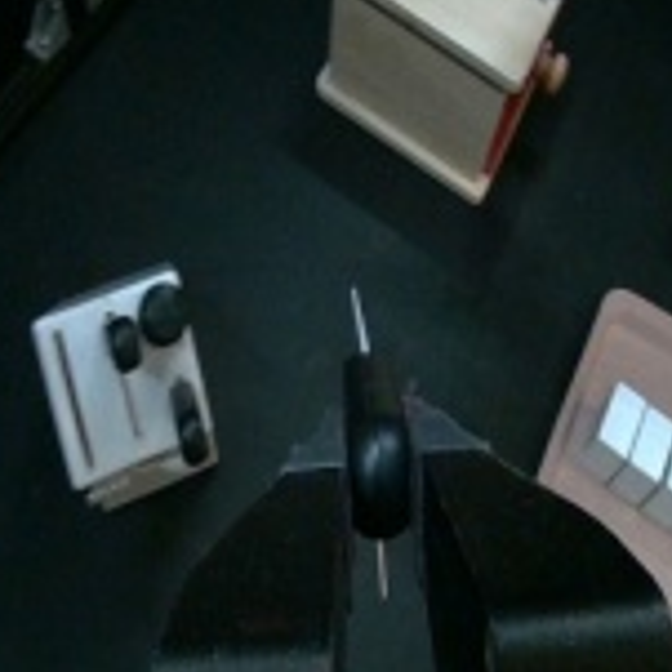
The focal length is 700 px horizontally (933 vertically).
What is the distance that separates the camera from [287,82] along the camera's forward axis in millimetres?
547

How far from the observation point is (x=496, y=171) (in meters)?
0.527

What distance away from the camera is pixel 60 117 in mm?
527

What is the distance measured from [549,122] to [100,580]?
1.348ft

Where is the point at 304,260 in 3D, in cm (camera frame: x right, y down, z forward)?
(-2.2, -4.1, 49.9)

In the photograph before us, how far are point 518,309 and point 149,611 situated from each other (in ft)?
0.943

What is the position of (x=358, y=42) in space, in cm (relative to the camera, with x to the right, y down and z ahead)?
(1.6, -15.5, 49.0)

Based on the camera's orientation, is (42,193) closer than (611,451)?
No

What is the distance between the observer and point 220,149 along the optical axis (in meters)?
0.525

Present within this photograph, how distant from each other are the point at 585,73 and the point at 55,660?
0.502m

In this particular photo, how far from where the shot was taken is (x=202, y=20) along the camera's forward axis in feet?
1.845

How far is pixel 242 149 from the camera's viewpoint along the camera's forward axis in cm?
52.6

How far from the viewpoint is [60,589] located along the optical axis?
1.388 feet

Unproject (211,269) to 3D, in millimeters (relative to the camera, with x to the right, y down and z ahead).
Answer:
(-87, -35, 494)

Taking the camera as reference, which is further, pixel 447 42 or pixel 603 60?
pixel 603 60

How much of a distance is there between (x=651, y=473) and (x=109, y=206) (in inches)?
15.16

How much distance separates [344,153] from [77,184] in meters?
0.195

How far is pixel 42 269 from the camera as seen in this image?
0.488m

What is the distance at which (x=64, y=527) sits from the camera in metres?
0.435

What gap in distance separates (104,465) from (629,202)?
402 millimetres

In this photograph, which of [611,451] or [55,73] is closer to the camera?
[611,451]
